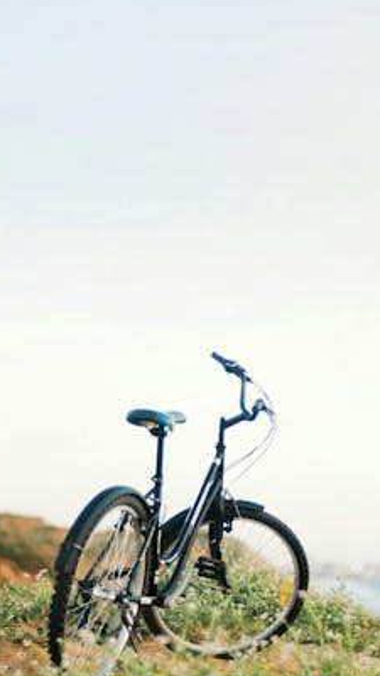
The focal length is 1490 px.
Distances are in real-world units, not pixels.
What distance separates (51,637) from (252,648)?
81.4 inches

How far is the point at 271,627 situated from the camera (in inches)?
452

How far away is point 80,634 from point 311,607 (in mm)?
3586

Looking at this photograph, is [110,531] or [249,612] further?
[249,612]

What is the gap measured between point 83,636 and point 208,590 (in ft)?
7.66

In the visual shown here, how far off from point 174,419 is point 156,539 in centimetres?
85

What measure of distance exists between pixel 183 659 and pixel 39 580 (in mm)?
4711

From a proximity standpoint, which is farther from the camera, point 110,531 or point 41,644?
point 41,644

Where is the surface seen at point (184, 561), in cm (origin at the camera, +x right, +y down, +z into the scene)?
(-3, 161, 1084)

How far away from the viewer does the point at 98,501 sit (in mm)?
9764

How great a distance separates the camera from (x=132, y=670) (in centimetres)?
911

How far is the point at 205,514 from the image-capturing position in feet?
37.0

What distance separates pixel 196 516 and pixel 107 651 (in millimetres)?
1350

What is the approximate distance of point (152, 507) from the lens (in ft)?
35.1

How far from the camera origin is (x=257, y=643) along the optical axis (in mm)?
11353

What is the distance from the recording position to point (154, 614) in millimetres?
11003

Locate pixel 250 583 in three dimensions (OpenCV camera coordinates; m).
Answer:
(0.49, 1.95, 11.95)

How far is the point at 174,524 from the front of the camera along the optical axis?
11.0 m

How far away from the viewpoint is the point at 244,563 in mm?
11666

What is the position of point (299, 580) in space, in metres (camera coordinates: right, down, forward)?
(0.84, 1.85, 11.48)
